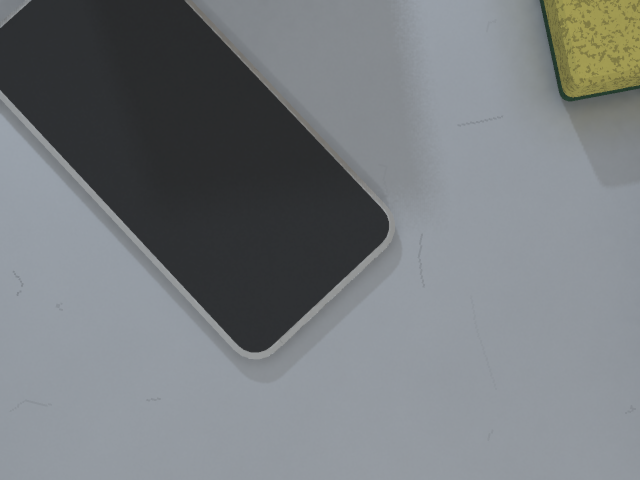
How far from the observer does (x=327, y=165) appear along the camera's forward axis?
1.724 ft

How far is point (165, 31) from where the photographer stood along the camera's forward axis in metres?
0.53

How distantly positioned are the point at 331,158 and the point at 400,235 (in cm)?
3.5

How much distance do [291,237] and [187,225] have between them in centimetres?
3.5

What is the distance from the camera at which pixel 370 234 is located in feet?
1.72

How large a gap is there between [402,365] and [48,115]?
145 millimetres

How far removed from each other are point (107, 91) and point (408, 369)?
13.7 centimetres

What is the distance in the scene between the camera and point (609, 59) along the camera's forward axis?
0.51 metres

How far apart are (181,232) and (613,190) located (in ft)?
0.48

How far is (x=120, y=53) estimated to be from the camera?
1.737 feet

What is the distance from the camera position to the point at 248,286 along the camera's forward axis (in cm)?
52.1

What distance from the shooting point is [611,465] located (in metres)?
0.52

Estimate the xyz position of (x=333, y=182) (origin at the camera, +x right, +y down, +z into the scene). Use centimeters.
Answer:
(0.4, -1.9, 52.5)

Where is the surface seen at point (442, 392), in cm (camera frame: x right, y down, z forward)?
(4.1, 5.1, 52.6)

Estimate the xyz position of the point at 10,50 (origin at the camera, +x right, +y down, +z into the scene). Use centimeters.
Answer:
(-10.4, -6.4, 52.9)

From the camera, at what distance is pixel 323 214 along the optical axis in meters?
0.52

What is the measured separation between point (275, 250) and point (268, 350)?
0.03m

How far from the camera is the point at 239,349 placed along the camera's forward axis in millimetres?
519
